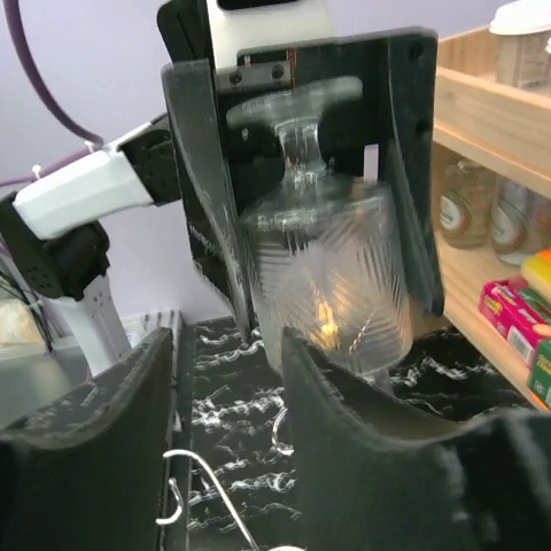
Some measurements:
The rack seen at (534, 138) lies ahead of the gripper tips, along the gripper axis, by 22.1 cm.
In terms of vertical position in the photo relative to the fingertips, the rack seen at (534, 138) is further up.
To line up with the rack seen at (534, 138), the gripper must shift right.
